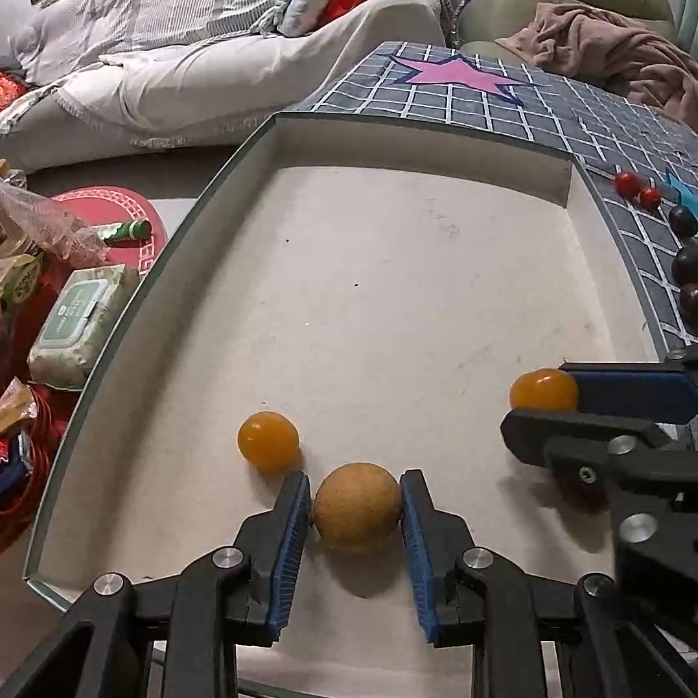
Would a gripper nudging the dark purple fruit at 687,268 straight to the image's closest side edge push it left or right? right
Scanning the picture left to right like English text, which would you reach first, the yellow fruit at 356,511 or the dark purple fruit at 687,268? the yellow fruit
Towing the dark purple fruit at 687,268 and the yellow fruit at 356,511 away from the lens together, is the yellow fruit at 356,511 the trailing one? yes
